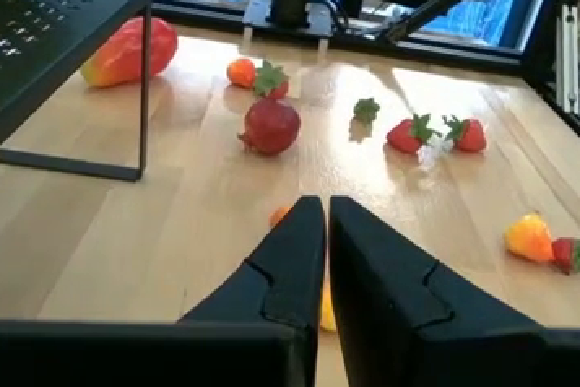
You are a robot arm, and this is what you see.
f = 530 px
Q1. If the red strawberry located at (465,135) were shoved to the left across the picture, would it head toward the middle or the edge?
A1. the middle

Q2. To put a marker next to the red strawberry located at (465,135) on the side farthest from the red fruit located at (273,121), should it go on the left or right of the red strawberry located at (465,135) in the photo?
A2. right

